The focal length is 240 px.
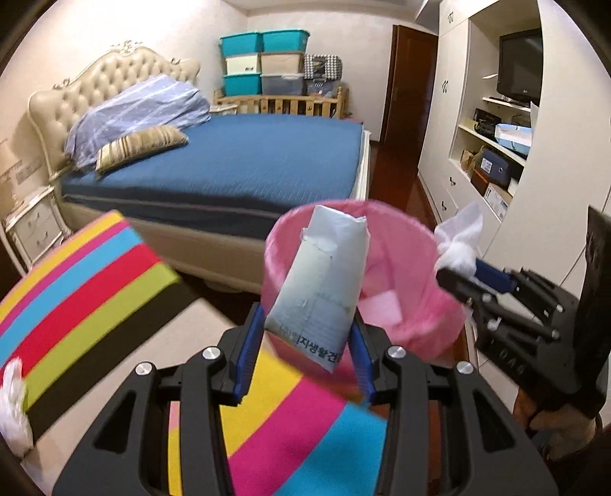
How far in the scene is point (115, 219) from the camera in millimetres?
315

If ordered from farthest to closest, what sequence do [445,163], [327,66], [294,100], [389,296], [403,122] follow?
1. [403,122]
2. [294,100]
3. [327,66]
4. [445,163]
5. [389,296]

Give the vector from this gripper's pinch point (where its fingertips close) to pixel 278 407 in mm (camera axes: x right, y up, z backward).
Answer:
(-20, -88, -24)

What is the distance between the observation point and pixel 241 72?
2.462 m

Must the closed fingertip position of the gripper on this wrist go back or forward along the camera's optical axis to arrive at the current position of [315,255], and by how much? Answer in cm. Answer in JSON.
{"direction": "back", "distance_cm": 2.4}

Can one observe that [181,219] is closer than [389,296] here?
No

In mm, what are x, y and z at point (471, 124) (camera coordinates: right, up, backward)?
(1175, 884, -1171)

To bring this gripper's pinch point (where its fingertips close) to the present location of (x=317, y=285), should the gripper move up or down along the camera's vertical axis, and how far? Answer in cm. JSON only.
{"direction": "up", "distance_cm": 1.9}

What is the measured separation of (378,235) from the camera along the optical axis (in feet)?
1.195

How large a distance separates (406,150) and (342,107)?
127.0 cm

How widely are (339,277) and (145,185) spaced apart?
96.4 cm

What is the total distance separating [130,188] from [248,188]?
0.578 metres

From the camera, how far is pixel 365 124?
3301 millimetres

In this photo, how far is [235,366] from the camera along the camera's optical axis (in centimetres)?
7.2

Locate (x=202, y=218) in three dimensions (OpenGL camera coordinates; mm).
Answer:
(-356, 111, -763)

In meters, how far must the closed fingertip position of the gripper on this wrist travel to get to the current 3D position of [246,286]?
0.813

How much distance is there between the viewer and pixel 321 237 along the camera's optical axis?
0.107 meters

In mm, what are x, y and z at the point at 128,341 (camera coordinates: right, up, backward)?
(-170, -88, -166)

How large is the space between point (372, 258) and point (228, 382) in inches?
13.92

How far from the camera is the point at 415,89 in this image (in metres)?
2.554

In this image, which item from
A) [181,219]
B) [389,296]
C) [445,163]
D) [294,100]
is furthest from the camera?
[294,100]

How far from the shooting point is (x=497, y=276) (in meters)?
0.144

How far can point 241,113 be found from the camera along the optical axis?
2833 millimetres

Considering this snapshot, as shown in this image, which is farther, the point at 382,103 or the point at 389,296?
the point at 382,103

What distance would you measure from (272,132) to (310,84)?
6.003 feet

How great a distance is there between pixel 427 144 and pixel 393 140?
1.225 meters

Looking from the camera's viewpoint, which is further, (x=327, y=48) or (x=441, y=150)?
(x=327, y=48)
